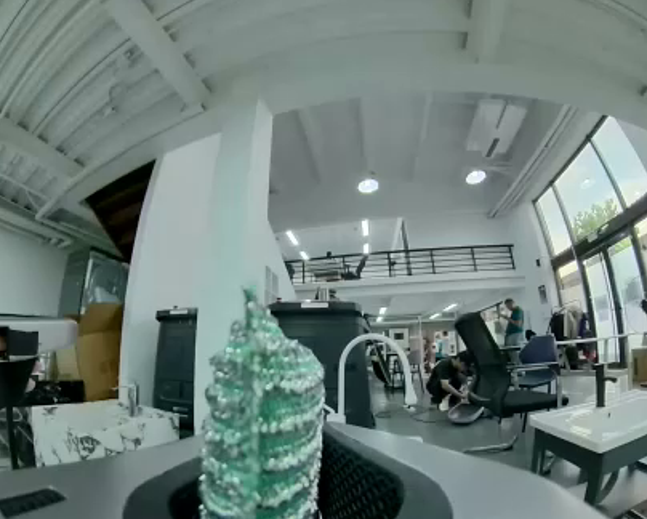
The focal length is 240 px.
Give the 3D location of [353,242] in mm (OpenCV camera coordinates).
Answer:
(789, -455, 6559)

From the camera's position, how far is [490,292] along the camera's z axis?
541.6 centimetres

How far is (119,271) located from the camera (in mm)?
2008

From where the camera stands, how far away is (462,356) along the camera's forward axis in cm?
262.7

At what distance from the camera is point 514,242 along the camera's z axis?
17.888 feet

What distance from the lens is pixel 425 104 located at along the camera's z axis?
407.6cm

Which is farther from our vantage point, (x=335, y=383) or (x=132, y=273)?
(x=132, y=273)

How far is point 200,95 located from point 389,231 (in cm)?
555.5

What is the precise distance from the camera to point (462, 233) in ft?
19.685

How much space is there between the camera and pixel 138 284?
55.27 inches

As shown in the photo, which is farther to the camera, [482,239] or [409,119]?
[482,239]

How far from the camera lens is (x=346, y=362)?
1.100 meters

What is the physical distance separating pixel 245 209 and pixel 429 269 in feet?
18.790

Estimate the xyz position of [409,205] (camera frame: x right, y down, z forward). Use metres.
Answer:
(2.137, -1.370, 6.069)

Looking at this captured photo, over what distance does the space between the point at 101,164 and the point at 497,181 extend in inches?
291.92

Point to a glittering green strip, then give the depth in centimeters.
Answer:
(258, 462), 4.6 centimeters

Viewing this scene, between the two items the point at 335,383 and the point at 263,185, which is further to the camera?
the point at 263,185

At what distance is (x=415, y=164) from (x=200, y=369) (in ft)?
19.394
